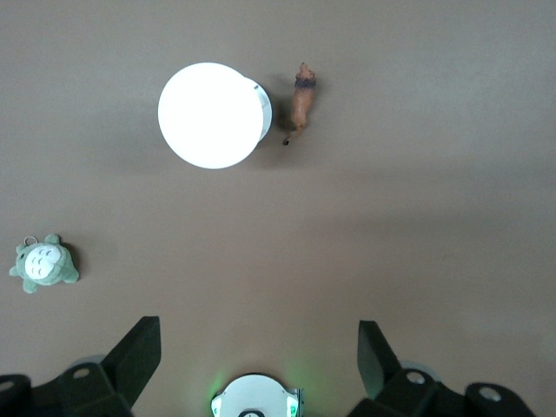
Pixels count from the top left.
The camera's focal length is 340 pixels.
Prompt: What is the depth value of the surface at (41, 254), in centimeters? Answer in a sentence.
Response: From the viewpoint of this photo, the surface at (41, 254) is 59 centimeters away.

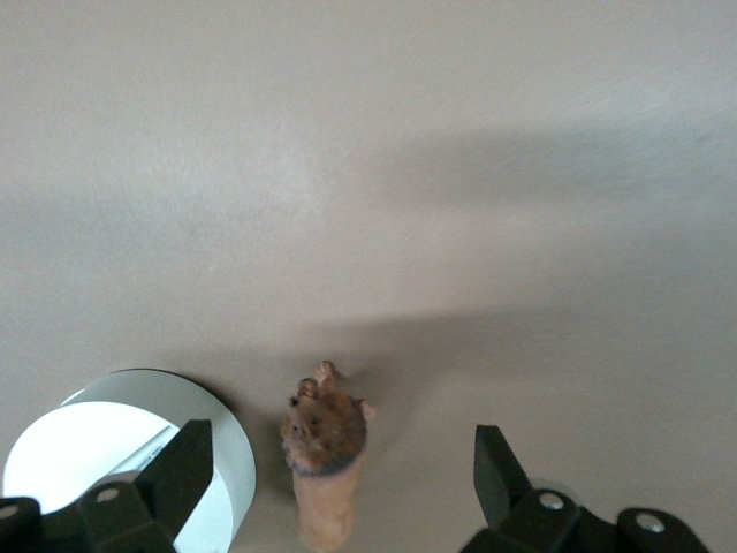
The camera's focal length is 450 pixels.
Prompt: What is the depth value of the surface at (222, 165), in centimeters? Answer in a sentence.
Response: From the viewpoint of this photo, the surface at (222, 165) is 21 centimeters away.

